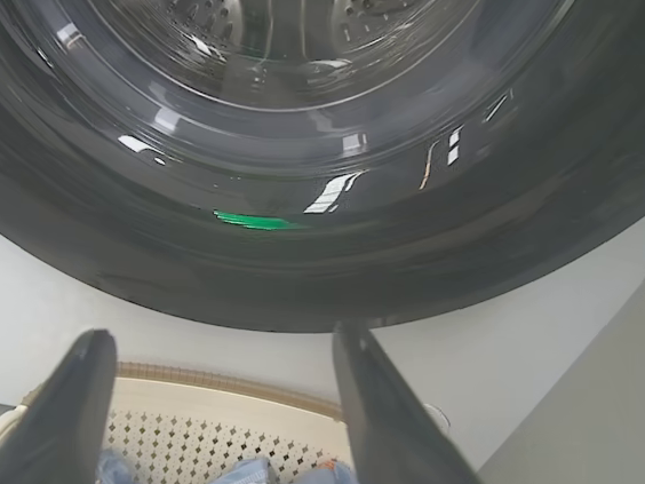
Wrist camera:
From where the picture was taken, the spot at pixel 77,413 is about 3.0 inches away.
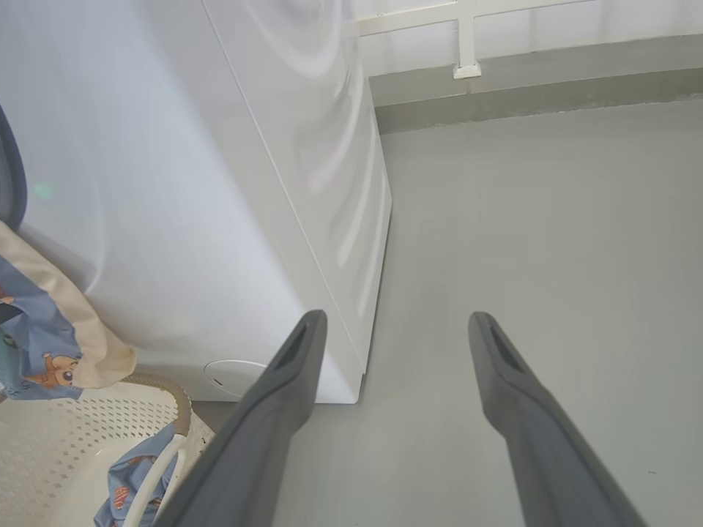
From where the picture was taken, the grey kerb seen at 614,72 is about 31.9 inches away.
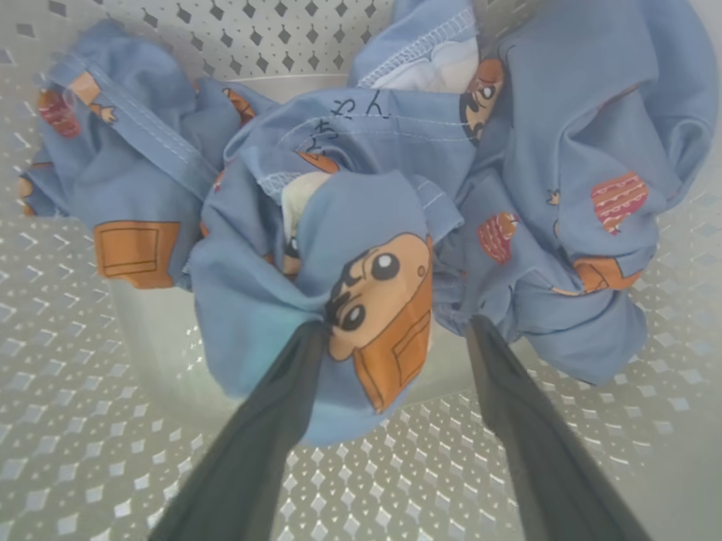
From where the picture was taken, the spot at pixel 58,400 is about 5.8 inches away.
